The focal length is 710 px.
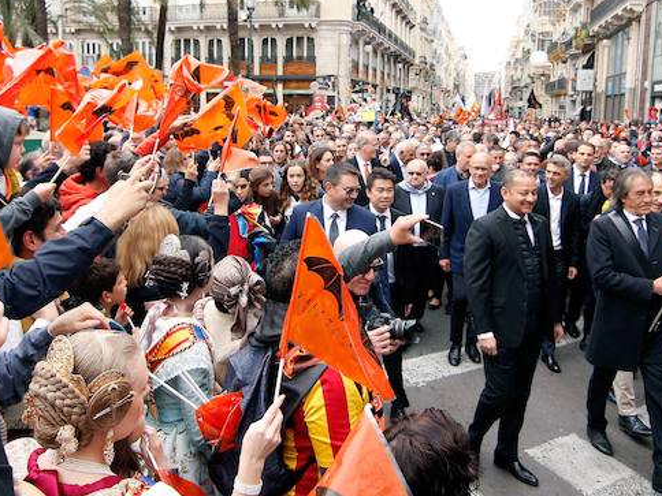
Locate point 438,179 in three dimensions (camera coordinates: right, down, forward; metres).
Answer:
(1.24, -0.79, 8.06)

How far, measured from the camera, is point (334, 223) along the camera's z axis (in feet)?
18.2

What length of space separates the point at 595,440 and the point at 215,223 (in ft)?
10.4

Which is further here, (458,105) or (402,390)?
(458,105)

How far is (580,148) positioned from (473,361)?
2.80 meters

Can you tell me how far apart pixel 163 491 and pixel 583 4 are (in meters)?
56.8

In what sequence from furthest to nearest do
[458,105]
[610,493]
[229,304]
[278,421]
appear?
[458,105] → [610,493] → [229,304] → [278,421]

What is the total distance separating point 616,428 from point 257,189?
12.3 feet

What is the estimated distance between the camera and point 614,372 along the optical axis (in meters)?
4.78

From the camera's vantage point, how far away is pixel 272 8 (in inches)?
1829

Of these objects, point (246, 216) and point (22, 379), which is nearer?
point (22, 379)

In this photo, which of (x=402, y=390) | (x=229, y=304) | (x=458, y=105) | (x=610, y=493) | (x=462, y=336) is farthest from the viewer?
(x=458, y=105)

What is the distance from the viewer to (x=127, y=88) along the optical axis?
8.66m

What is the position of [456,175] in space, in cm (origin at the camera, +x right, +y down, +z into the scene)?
(142, -82, 792)

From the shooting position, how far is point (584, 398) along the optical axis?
5753 mm

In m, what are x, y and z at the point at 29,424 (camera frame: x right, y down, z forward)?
(-0.81, 0.48, 1.97)

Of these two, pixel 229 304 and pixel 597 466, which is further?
pixel 597 466

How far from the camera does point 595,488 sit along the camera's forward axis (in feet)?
14.3

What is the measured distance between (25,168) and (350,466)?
6.43m

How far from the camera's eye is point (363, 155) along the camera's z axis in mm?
8829

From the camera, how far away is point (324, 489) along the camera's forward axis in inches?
60.0

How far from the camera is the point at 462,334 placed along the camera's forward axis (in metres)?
7.09

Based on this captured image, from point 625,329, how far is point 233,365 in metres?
2.96
